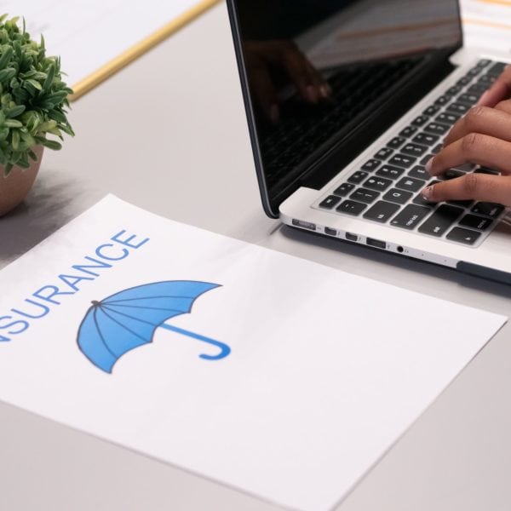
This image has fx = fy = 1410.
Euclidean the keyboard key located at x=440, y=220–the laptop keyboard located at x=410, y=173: 6.9 centimeters.
